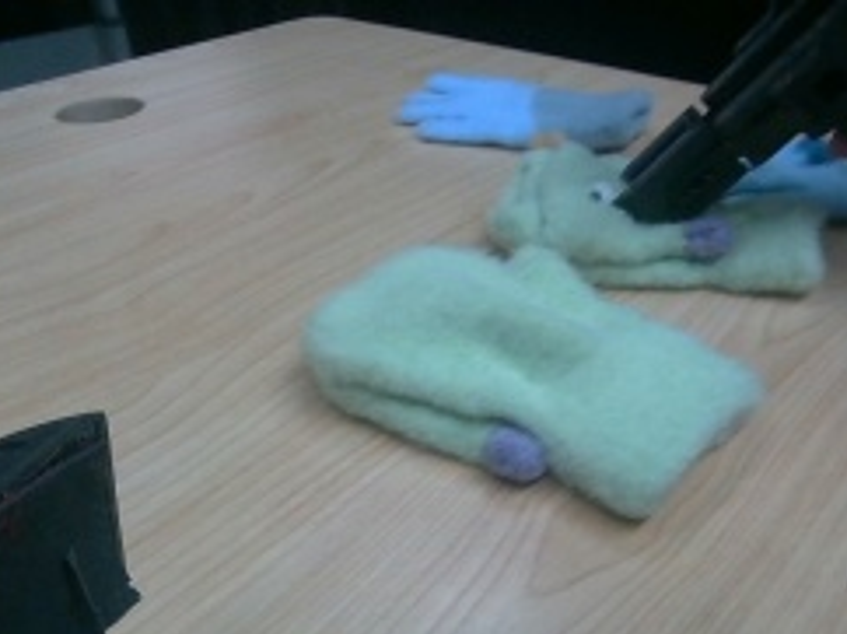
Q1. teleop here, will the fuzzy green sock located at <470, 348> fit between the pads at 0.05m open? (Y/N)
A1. N

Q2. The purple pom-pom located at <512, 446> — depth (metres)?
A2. 0.185m

